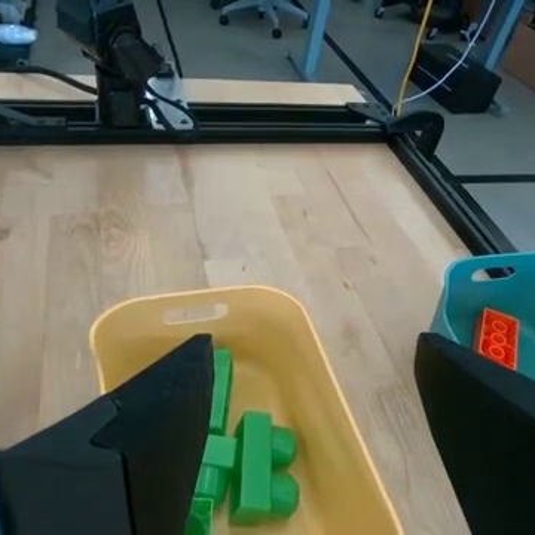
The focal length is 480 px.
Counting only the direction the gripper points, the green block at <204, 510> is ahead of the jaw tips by 0.11 meters.
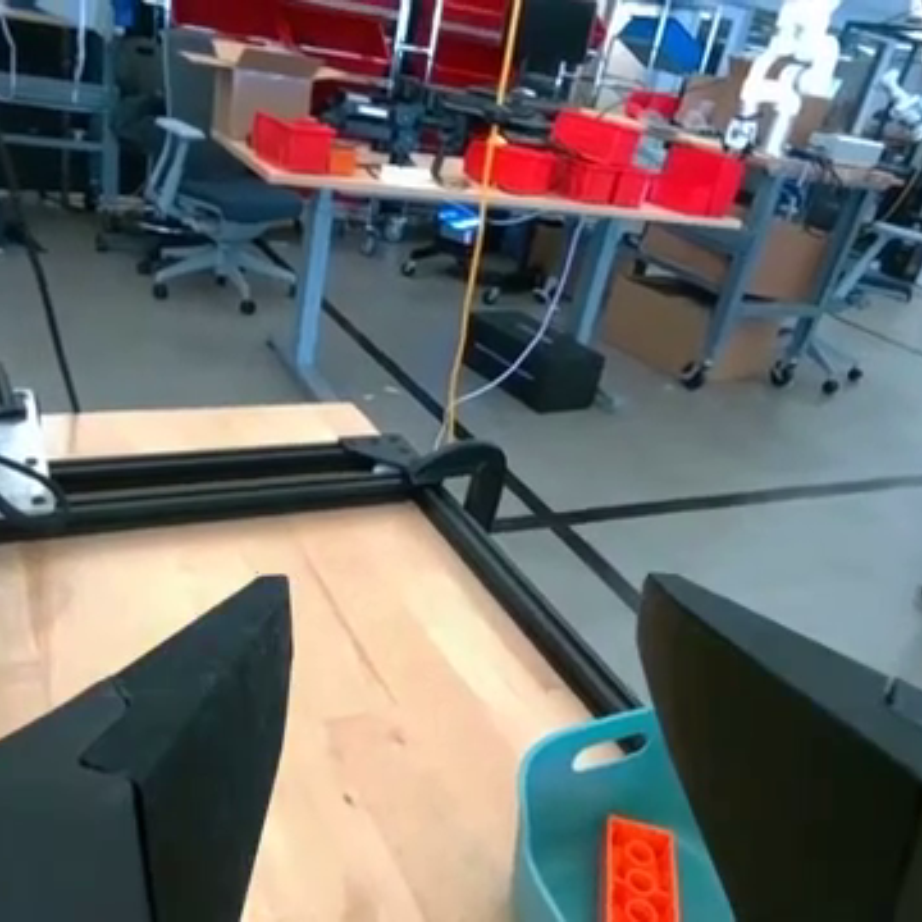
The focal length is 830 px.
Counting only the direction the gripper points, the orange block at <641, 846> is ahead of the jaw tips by 0.20 meters.
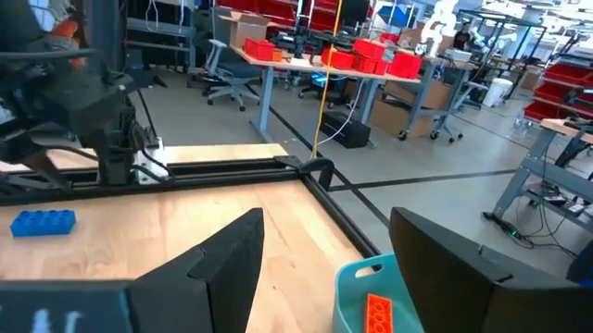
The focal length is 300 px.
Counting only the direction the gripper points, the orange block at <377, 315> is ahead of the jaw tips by 0.19 meters.
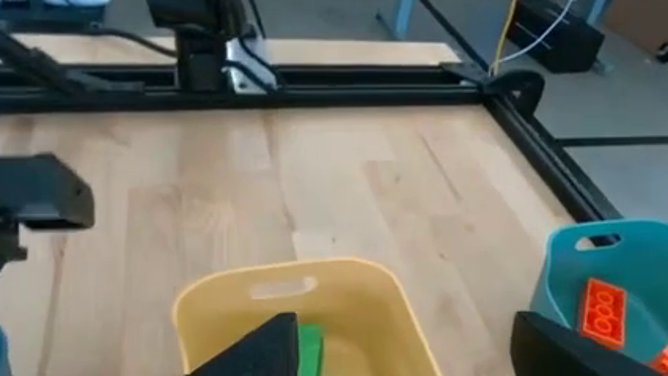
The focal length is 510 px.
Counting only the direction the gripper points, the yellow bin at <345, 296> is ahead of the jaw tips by 0.22 meters.
